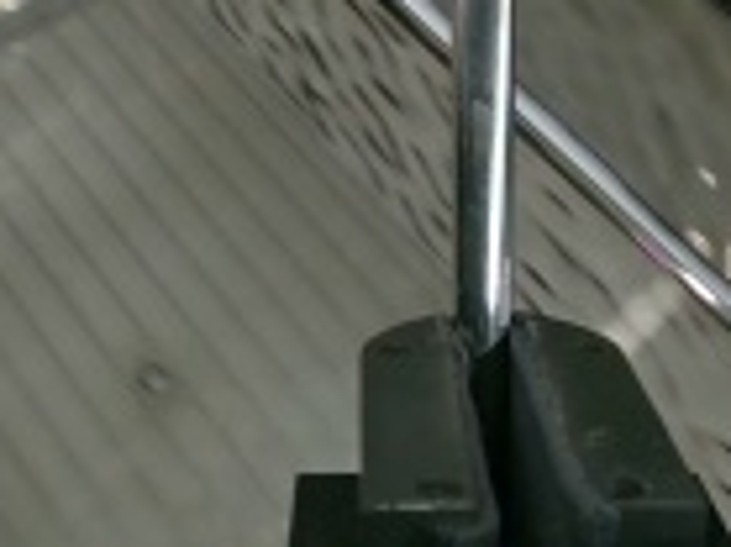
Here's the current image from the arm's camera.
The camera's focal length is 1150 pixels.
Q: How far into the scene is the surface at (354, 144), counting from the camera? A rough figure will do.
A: About 0.29 metres.
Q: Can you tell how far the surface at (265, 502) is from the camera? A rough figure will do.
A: About 0.26 metres.
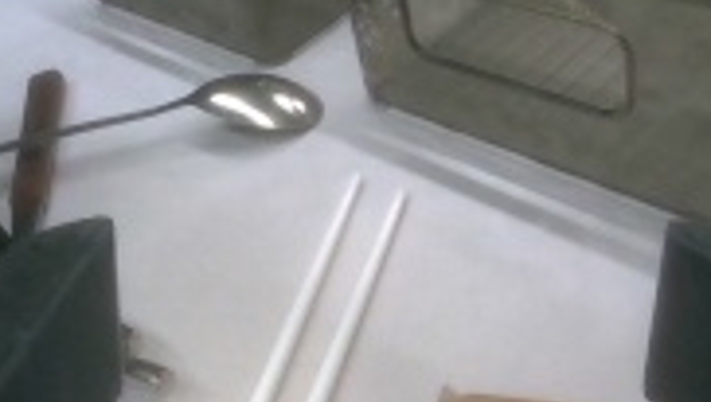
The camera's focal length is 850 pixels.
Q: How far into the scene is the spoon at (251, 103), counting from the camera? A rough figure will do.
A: About 0.34 metres.
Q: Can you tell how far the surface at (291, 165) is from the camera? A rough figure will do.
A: About 0.32 metres.
